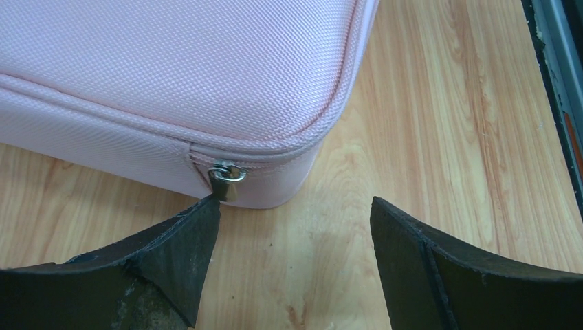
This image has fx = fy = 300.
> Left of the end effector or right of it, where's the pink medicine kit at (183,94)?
Left!
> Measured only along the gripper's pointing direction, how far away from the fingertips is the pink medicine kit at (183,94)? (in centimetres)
I'd say 0.7 centimetres.
